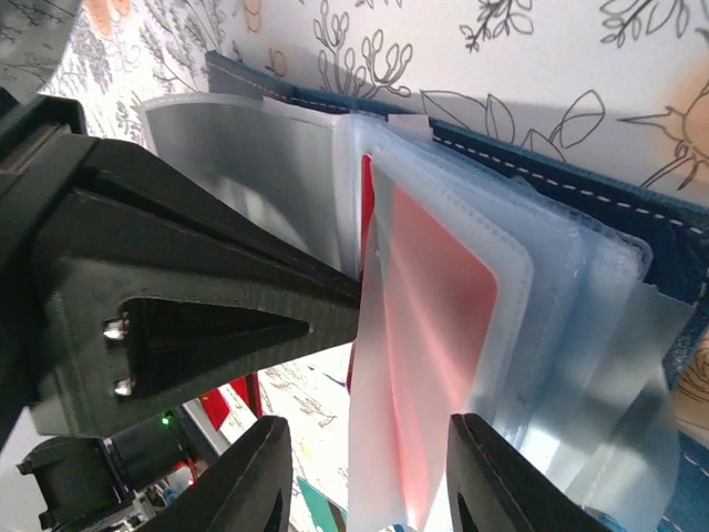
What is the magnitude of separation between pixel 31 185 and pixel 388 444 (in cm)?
10.5

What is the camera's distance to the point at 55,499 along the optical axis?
1.295 feet

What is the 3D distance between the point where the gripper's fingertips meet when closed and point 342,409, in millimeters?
100

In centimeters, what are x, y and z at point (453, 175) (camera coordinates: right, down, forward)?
(1.9, -1.7, 9.2)

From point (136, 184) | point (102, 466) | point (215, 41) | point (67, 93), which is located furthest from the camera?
point (102, 466)

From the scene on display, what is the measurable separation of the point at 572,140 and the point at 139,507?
1.630ft

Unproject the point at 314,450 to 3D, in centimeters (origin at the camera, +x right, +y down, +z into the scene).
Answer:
(-2.0, 9.3, 23.8)

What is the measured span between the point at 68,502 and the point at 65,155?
0.401 m

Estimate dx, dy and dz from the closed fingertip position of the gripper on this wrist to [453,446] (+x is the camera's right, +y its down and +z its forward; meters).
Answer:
(0.014, -0.001, -0.008)

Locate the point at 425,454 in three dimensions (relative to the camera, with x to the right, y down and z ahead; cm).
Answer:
(1.8, 4.7, 11.8)

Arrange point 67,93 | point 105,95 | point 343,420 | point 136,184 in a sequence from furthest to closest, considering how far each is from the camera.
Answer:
point 67,93, point 105,95, point 343,420, point 136,184

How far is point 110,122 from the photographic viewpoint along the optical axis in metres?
0.313

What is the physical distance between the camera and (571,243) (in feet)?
0.249

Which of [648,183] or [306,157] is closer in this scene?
[648,183]

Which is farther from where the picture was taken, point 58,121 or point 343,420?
point 343,420

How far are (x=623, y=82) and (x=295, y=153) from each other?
0.265 feet

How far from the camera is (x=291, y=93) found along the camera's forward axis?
5.38 inches

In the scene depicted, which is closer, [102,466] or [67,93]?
[67,93]

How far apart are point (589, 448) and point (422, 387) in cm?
3.8

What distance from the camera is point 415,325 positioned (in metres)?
0.110

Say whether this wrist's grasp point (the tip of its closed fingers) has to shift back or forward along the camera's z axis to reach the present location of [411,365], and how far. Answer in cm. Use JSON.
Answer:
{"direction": "forward", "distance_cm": 2.0}

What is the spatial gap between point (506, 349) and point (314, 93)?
0.280 ft

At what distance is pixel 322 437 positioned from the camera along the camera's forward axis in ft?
0.725

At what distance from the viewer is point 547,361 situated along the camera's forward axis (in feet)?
0.286

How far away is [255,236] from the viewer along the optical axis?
0.406 feet

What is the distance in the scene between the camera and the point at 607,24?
0.228 feet

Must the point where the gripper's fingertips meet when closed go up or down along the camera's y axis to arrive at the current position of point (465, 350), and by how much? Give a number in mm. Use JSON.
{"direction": "up", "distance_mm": 17}
